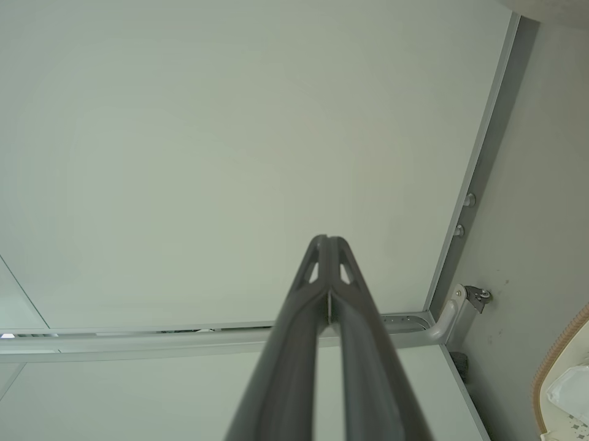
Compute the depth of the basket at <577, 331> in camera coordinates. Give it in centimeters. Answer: 33.8 centimeters
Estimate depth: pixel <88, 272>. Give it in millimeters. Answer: 810 millimeters
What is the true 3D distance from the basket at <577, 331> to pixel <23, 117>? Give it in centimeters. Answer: 97.1 centimeters
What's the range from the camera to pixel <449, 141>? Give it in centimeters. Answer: 64.4 centimeters
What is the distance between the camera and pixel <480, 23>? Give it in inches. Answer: 20.5 inches
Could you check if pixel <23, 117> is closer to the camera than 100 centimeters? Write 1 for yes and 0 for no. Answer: 1
